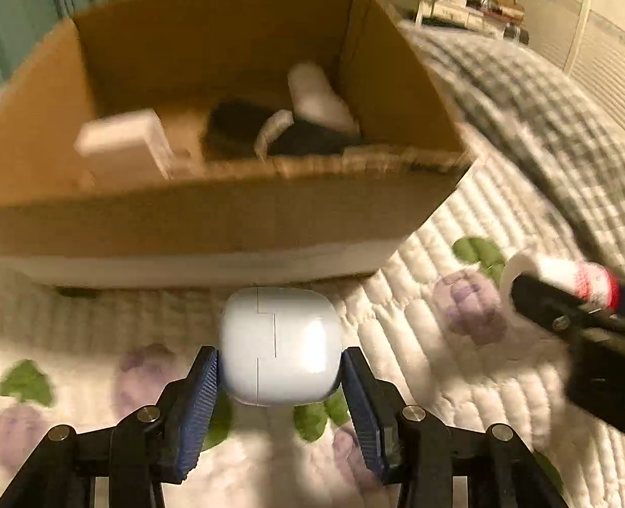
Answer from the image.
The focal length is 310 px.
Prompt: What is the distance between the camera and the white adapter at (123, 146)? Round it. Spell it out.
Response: Fifteen centimetres.

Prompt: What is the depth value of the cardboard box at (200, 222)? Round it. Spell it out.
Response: Ten centimetres.

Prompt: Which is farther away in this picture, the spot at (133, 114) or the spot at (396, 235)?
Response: The spot at (133, 114).

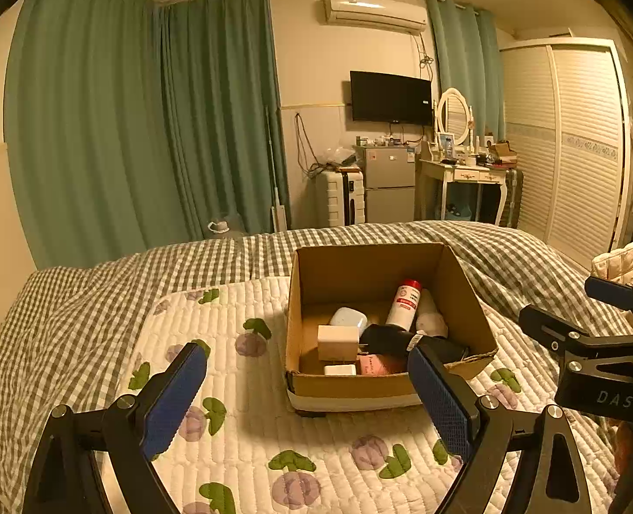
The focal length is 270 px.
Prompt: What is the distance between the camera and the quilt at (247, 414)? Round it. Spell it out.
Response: Twenty-six centimetres.

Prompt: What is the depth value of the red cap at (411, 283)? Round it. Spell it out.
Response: Thirty-seven centimetres.

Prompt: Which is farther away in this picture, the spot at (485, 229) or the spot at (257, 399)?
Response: The spot at (485, 229).

